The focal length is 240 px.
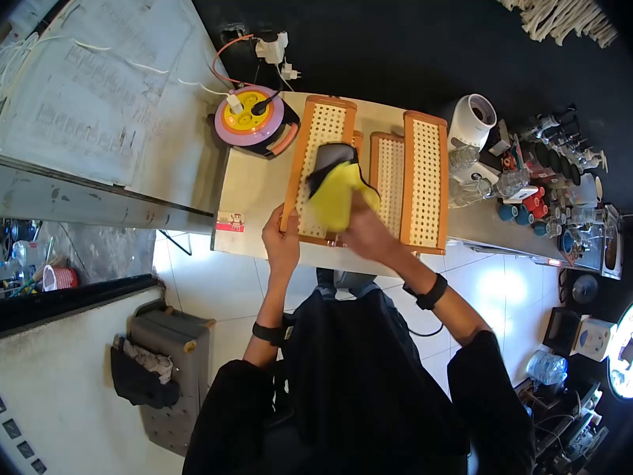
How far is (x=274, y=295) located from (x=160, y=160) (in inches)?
14.80

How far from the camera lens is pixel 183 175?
55.6 cm

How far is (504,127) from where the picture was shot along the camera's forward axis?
595 millimetres

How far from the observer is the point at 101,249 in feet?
4.632

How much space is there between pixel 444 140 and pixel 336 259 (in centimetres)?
41.2

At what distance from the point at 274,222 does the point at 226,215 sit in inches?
9.75

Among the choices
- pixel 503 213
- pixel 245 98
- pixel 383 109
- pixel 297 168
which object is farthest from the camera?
pixel 503 213

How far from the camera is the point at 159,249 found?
145.0 cm

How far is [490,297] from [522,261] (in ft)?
1.464

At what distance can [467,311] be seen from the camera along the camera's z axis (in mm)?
335

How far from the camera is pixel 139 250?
1448mm

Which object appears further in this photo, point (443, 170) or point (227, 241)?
point (227, 241)

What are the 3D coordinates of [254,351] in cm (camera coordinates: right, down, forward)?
(-10.7, 20.0, 38.2)

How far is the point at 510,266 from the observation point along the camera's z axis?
1.514 meters

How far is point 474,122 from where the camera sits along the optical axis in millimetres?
553

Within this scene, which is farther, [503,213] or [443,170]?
[503,213]

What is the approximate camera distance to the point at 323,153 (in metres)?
0.434

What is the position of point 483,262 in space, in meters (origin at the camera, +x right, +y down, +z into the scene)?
(1.263, 0.190, 1.520)

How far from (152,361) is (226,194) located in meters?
0.984

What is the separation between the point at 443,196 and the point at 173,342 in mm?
1311

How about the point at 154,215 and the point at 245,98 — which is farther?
the point at 245,98

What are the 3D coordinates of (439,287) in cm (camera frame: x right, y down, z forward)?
(20.3, 8.1, 35.6)

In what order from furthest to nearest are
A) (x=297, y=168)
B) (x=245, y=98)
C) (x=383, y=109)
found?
(x=383, y=109) → (x=245, y=98) → (x=297, y=168)
